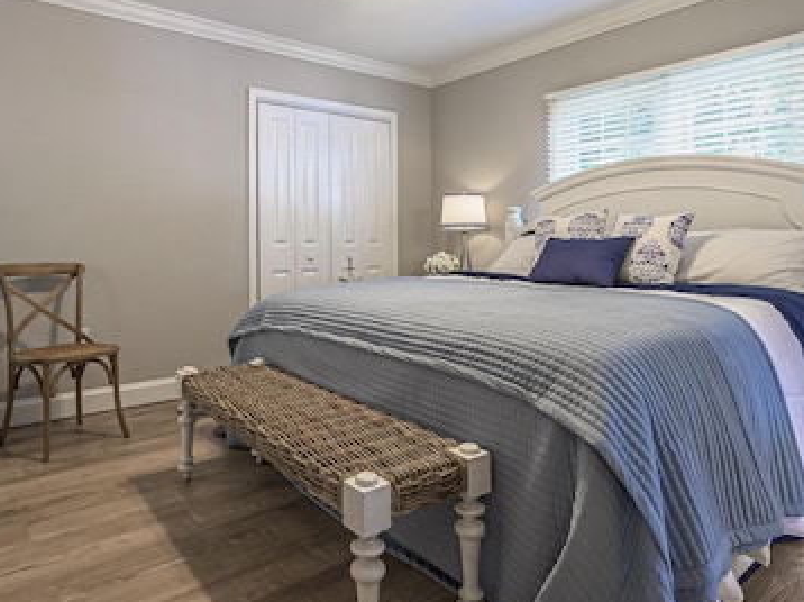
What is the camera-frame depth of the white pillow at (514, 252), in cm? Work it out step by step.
Opposite edges: (532, 233), (501, 274)
Real size across the view ≈ 31.8 cm
Size in pixels = √((532 - 501)² + (274 - 233)²) = 51 px
Focal length ≈ 580 px
Distance = focal length × real size / size in pixels = 580 × 31.8 / 51 = 361.6 cm
